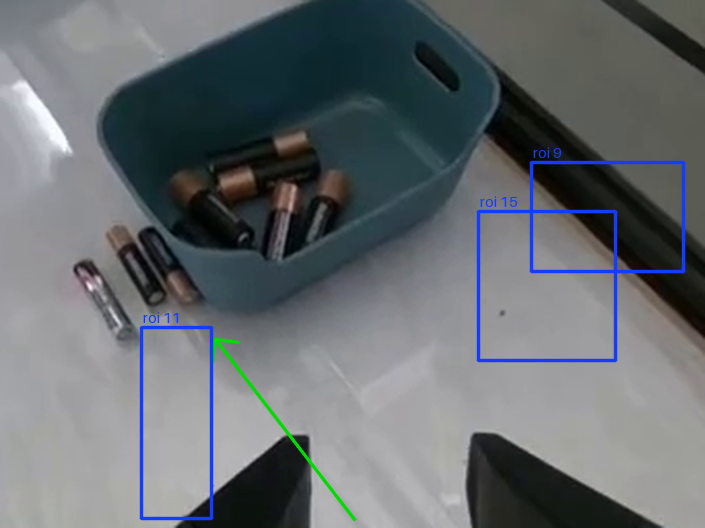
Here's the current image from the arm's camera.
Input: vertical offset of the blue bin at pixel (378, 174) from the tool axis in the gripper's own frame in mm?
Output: up: 27 mm
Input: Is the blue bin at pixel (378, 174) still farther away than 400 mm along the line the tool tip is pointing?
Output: no
